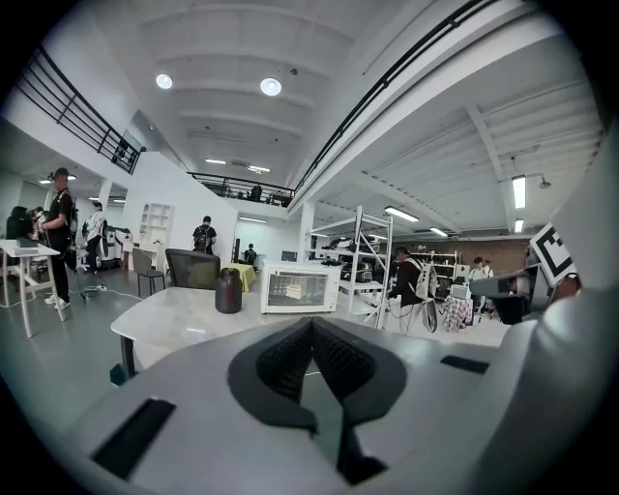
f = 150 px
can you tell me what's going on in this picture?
it's a wide fisheye view from a gripper in a big indoor workspace, with a white table in front and several people in the background.
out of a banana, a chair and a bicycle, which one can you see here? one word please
chair
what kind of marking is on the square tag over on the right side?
it has a bold black and white blocky pattern, like a fiducial marker.
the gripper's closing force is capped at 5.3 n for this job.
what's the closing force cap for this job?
the closing force is capped at 5.3 n.
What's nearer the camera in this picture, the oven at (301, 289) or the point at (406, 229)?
the oven at (301, 289)
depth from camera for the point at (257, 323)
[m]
0.6 m
